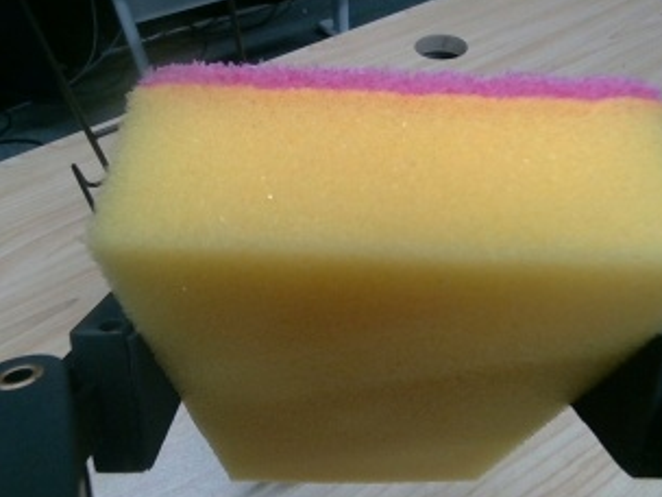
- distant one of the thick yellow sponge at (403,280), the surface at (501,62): surface at (501,62)
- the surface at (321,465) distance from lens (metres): 0.107
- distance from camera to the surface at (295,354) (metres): 0.060
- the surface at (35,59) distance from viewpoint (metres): 1.335
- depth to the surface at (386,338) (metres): 0.057
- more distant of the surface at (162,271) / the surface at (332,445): surface at (332,445)
